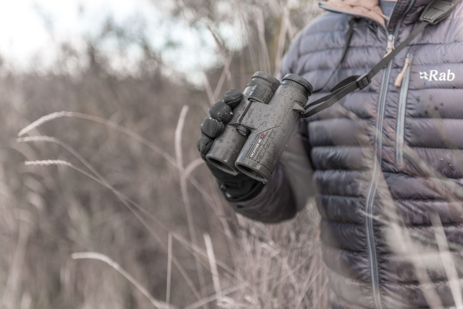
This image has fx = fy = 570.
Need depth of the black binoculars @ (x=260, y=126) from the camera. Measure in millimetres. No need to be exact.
The camera is 762 mm from the black binoculars @ (x=260, y=126).

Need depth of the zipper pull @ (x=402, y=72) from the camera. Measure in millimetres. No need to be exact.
The camera is 769 mm from the zipper pull @ (x=402, y=72).

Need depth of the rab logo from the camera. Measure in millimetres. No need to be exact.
The camera is 757 mm from the rab logo.

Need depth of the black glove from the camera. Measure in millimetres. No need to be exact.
The camera is 789 mm from the black glove.

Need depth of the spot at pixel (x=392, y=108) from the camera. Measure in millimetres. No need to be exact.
The camera is 782 mm from the spot at pixel (x=392, y=108).

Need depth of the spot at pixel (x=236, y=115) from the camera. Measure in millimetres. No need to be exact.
The camera is 788 mm from the spot at pixel (x=236, y=115).

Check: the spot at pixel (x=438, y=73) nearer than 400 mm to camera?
No

